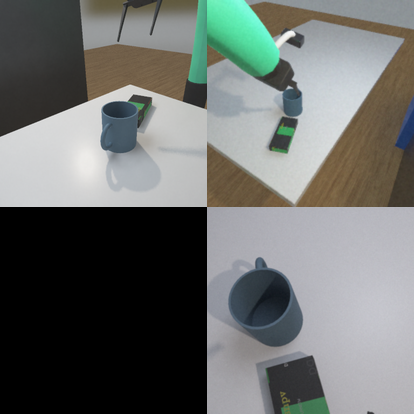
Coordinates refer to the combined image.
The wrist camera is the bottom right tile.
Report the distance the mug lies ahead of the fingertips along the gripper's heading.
27cm
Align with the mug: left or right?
left
